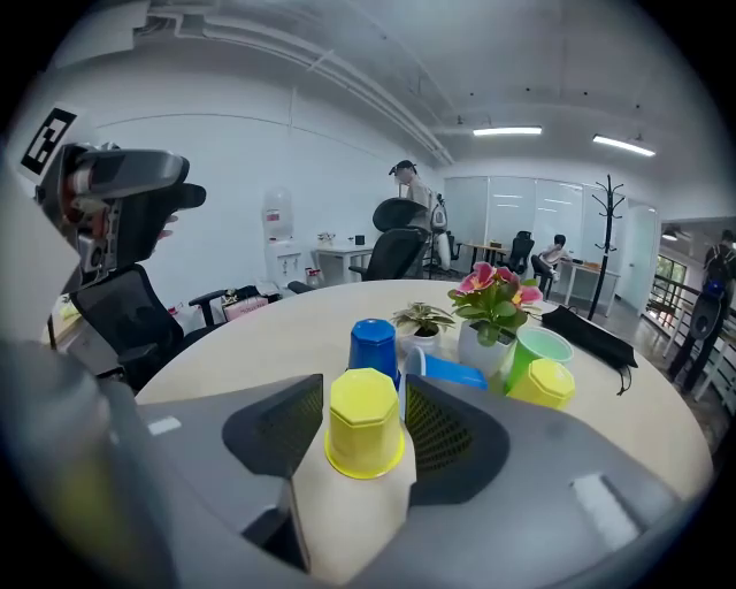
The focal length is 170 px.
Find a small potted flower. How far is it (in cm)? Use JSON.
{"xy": [491, 297], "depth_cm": 16.8}
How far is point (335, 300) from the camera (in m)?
0.462
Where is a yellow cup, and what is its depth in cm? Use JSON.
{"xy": [363, 438], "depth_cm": 8.9}
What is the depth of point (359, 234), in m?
2.468
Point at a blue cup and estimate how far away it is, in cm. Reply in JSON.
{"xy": [372, 336], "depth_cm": 17.1}
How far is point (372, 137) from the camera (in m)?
2.201
